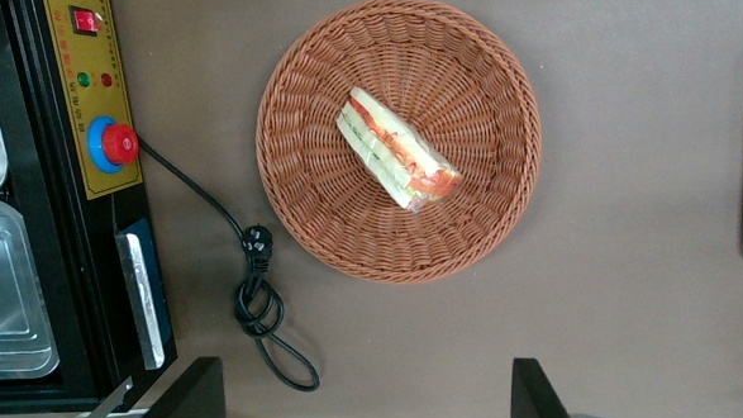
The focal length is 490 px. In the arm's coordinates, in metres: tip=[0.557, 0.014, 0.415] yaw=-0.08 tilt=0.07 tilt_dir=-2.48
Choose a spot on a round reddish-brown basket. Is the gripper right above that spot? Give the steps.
Round reddish-brown basket: at (475, 69)
Where the gripper would land: (408, 201)
Gap right in the image ≈ 0.068 m
Gap up in the image ≈ 0.121 m
Image right, in the arm's axes = (cos(yaw), sin(yaw)) = (cos(-0.08), sin(-0.08)) = (0.997, -0.080)
Image up, in the arm's axes = (-sin(yaw), cos(yaw)) = (0.080, 0.997)
Move = gap right · image right + gap up · image up = 0.068 · (0.997, -0.080) + 0.121 · (0.080, 0.997) = (0.077, 0.115) m
New position = tip + move = (0.557, 0.014) + (0.077, 0.115) = (0.634, 0.129) m
Length of the move = √(0.077² + 0.115²) = 0.138 m
Lined up (within 0.02 m)? 0.138 ≥ 0.02, so no
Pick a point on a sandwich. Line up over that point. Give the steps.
Sandwich: at (396, 150)
Where the gripper would land: (408, 201)
Gap right in the image ≈ -0.011 m
Gap up in the image ≈ 0.043 m
Image right, in the arm's axes = (cos(yaw), sin(yaw)) = (cos(-0.08), sin(-0.08)) = (0.997, -0.080)
Image up, in the arm's axes = (-sin(yaw), cos(yaw)) = (0.080, 0.997)
Move = gap right · image right + gap up · image up = -0.011 · (0.997, -0.080) + 0.043 · (0.080, 0.997) = (-0.008, 0.044) m
New position = tip + move = (0.557, 0.014) + (-0.008, 0.044) = (0.549, 0.058) m
Length of the move = √((-0.008)² + 0.044²) = 0.045 m
Lined up to begin with (within 0.02 m)? 0.045 ≥ 0.02, so no
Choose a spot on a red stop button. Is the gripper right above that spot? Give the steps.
Red stop button: at (120, 145)
Where the gripper would land: (408, 201)
Gap right in the image ≈ -0.294 m
Gap up in the image ≈ 0.049 m
Image right, in the arm's axes = (cos(yaw), sin(yaw)) = (cos(-0.08), sin(-0.08)) = (0.997, -0.080)
Image up, in the arm's axes = (-sin(yaw), cos(yaw)) = (0.080, 0.997)
Move = gap right · image right + gap up · image up = -0.294 · (0.997, -0.080) + 0.049 · (0.080, 0.997) = (-0.289, 0.072) m
New position = tip + move = (0.557, 0.014) + (-0.289, 0.072) = (0.268, 0.086) m
Length of the move = √((-0.289)² + 0.072²) = 0.298 m
Lined up (within 0.02 m)? 0.298 ≥ 0.02, so no
